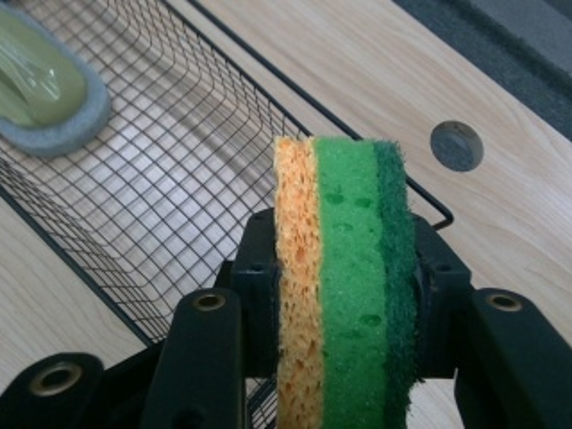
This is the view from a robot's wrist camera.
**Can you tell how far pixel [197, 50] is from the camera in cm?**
Measured from the camera, pixel [197, 50] is 33.0 cm away.

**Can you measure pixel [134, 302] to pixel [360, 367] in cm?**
Between pixel [134, 302] and pixel [360, 367], the distance is 23.1 cm.

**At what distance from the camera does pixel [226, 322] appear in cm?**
In this image, the depth of pixel [226, 322] is roughly 6.6 cm.

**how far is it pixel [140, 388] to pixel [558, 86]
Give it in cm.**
The estimated distance from pixel [558, 86] to pixel [140, 388] is 138.9 cm.

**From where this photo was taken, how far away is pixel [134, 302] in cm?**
Seen from the camera, pixel [134, 302] lies at a depth of 26.9 cm.

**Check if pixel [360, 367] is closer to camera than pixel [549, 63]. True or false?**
True.

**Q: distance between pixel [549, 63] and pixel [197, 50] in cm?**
The 3D distance between pixel [549, 63] and pixel [197, 50] comes to 122.2 cm.

